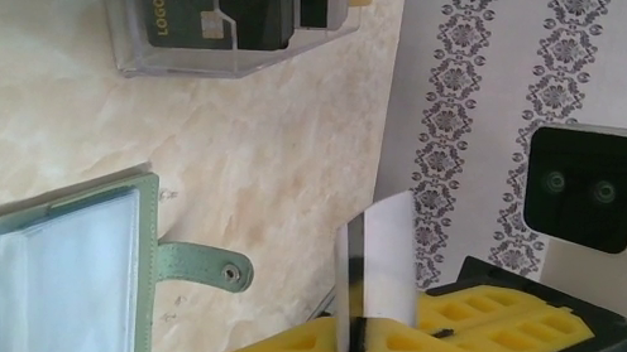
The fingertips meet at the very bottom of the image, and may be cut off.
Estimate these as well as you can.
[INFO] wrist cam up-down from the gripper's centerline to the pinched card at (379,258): 15 mm up
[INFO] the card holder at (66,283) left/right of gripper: left
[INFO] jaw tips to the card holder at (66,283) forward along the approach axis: 80 mm
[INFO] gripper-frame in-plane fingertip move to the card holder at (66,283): 110 mm to the left / 54 mm down
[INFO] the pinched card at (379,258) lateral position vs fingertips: 5 mm to the right
